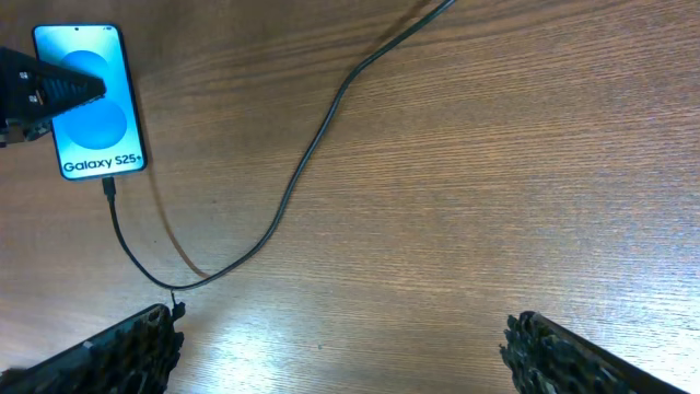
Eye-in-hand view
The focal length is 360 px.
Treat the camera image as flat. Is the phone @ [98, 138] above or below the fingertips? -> The phone @ [98, 138] appears above the fingertips in the camera image.
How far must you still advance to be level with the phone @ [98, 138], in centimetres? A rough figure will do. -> Close to 28 cm.
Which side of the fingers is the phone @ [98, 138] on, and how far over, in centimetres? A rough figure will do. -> Just about 26 cm left.
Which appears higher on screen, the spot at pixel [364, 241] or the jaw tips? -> In the image, the spot at pixel [364, 241] appears higher than the jaw tips.
